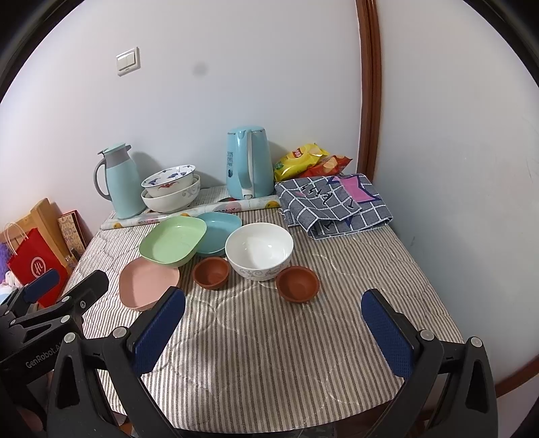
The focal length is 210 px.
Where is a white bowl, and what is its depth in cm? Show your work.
Location: (259, 250)
Endpoints: (225, 251), (292, 251)
Apparent size = 292 − 225 = 67 px
Actual size ≈ 12.0 cm
Depth = focal length × actual size / apparent size = 210 × 12.0 / 67 = 37.6 cm
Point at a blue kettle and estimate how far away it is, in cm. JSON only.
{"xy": [249, 169], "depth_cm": 52.6}
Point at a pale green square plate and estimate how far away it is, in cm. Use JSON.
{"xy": [171, 244], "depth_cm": 41.8}
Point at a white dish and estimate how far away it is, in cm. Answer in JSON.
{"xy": [180, 178], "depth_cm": 51.7}
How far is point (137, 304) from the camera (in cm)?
32.6
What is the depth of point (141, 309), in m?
0.298
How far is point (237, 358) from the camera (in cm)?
25.9
